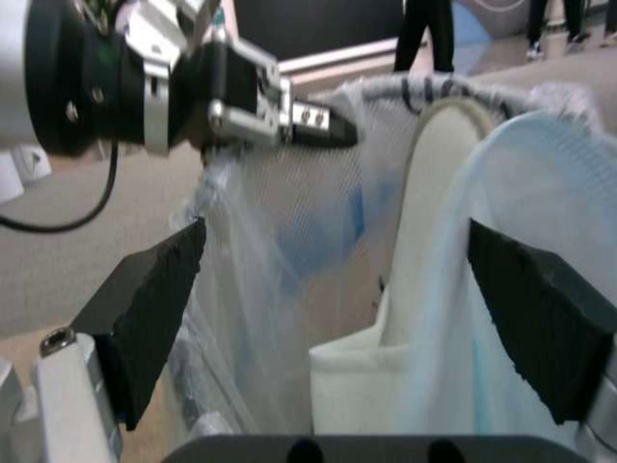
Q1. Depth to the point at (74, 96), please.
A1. 6.5 in.

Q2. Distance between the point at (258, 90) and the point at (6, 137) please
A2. 5.4 in.

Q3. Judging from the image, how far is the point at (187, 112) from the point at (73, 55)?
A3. 2.3 in.

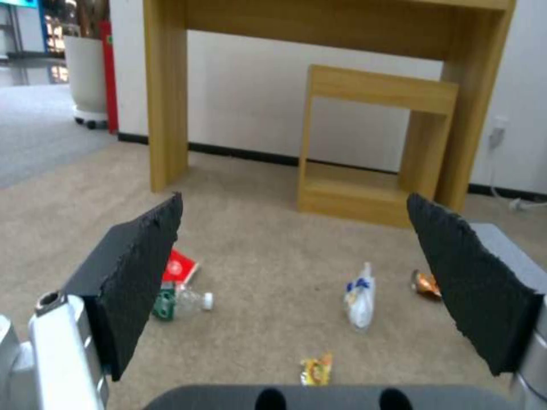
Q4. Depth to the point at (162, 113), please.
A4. 48.1 in.

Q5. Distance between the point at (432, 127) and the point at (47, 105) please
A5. 123.8 in.

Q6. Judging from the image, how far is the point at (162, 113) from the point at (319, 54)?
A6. 37.9 in.

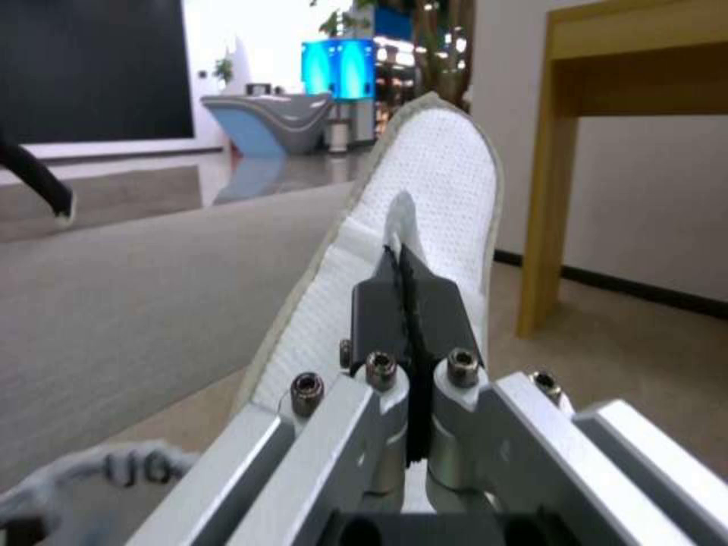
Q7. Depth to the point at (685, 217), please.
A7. 54.6 in.

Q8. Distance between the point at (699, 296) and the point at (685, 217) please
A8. 9.3 in.

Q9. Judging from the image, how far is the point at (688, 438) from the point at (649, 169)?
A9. 36.9 in.

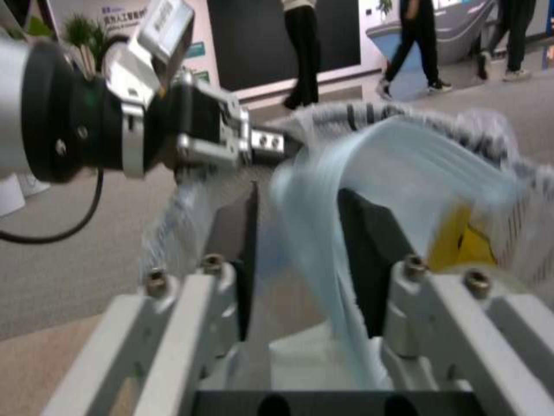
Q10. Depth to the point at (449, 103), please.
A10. 102.9 in.

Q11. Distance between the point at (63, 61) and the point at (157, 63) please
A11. 2.1 in.

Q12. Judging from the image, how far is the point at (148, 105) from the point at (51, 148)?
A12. 2.3 in.

